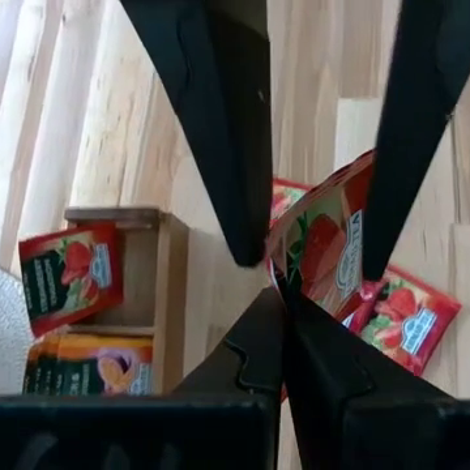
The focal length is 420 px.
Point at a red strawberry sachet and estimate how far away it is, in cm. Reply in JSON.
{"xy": [71, 259], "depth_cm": 28.7}
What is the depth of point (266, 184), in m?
0.10
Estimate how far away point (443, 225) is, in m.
0.32
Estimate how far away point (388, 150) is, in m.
0.07
